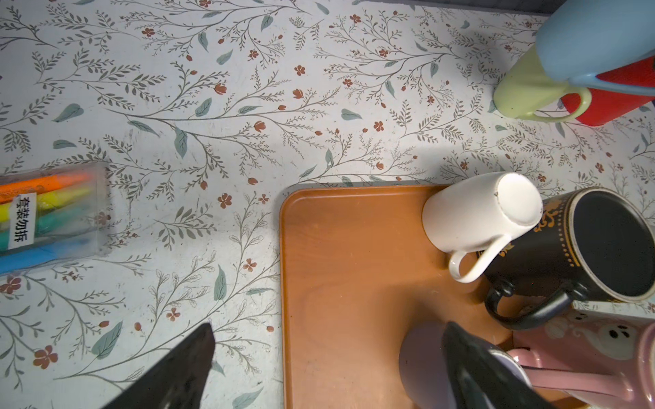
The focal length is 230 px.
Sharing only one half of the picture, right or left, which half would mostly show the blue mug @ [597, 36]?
right
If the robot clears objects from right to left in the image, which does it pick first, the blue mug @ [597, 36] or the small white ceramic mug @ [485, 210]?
the blue mug
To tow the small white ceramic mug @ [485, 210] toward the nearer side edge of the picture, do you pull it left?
no
